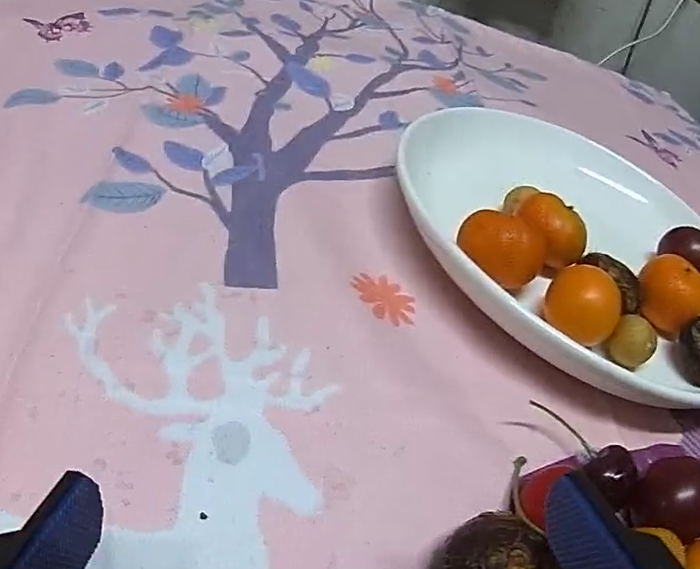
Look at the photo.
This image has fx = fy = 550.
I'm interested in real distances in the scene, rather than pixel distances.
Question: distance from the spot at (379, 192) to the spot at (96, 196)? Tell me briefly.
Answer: Straight line: 15.7 centimeters.

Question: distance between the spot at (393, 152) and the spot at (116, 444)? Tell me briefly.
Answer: Best guess: 26.0 centimeters.

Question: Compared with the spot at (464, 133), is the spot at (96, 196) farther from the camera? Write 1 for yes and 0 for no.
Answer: 0

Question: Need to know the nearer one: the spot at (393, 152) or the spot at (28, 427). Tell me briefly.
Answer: Looks like the spot at (28, 427).

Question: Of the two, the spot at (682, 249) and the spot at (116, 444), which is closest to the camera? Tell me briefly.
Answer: It's the spot at (116, 444).

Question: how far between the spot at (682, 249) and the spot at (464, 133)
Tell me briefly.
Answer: Roughly 16.4 centimeters in a straight line.

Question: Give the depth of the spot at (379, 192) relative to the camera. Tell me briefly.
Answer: I'd estimate 31.6 centimeters.

